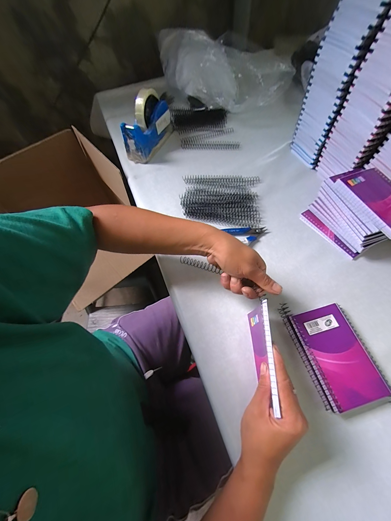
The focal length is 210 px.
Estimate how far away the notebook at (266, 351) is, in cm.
28.7
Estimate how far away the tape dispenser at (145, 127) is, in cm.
53.2
